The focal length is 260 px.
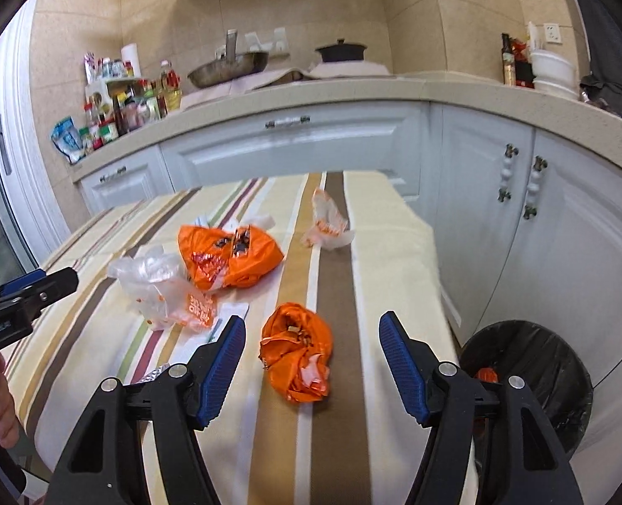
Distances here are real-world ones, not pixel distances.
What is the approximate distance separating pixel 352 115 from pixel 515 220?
18.94 inches

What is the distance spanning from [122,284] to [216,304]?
94 mm

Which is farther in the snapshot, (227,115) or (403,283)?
(227,115)

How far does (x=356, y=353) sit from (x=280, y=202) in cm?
25.5

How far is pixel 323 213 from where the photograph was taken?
21.7cm

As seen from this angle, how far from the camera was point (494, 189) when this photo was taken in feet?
1.401

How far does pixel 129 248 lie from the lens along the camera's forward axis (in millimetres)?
316

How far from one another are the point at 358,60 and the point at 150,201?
2.680ft

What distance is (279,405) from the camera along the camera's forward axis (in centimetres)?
12.6

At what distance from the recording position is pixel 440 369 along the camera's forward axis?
0.072 m

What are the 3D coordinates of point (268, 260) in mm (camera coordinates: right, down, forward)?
(-34, 7, 205)

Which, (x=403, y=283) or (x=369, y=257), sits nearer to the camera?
(x=403, y=283)

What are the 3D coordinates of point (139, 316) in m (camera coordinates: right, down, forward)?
(-0.163, 0.060, 0.197)

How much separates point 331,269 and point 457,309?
0.641 meters

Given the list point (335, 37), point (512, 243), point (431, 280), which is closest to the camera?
point (431, 280)

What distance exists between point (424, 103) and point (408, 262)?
2.054 ft

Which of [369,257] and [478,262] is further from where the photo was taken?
[478,262]

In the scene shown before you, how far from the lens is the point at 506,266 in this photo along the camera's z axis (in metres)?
0.425

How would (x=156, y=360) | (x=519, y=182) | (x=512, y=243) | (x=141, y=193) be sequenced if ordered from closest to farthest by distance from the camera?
(x=156, y=360)
(x=519, y=182)
(x=512, y=243)
(x=141, y=193)

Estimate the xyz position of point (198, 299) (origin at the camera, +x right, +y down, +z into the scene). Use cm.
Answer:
(-8.7, 3.6, 18.1)

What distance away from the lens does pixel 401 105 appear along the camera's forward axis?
59.7 cm

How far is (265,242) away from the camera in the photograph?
0.208 m

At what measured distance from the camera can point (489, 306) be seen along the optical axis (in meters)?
0.501
